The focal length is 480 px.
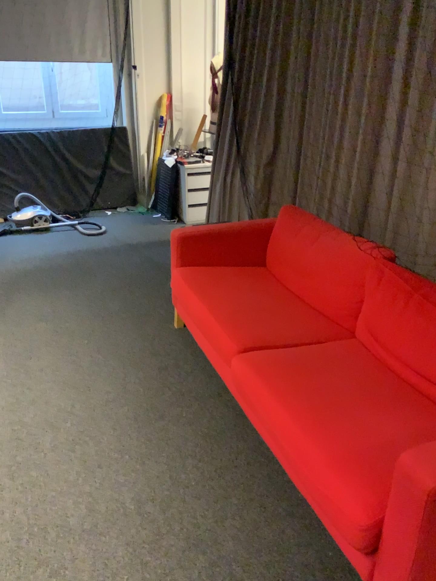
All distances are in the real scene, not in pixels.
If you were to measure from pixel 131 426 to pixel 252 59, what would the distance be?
278cm

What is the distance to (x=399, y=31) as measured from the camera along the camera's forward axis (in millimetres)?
2346

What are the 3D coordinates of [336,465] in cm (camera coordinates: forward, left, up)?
(140, -35, -53)

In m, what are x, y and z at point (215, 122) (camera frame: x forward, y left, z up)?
(4.08, 0.01, 1.37)

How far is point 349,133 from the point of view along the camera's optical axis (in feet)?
9.25

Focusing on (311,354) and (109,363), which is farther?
(109,363)

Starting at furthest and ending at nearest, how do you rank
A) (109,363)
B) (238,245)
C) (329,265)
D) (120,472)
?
1. (238,245)
2. (109,363)
3. (329,265)
4. (120,472)

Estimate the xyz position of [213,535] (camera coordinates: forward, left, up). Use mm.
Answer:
(1659, 13, -870)

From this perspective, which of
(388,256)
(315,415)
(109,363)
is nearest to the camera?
(315,415)

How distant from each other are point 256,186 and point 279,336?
5.96ft

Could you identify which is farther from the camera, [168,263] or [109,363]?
[168,263]

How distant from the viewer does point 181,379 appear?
2.50 metres

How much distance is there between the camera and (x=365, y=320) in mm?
2152

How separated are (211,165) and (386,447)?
10.5 ft

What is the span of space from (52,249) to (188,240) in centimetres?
204

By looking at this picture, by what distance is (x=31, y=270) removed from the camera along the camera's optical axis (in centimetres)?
385

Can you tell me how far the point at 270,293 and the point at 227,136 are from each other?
1.90 m

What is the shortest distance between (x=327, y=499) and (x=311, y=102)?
251 centimetres

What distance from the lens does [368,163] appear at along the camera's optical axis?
8.93 feet

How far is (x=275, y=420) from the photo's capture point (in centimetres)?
163

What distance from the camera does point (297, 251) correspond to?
262 cm

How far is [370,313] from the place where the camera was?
211cm

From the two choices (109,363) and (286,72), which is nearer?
(109,363)
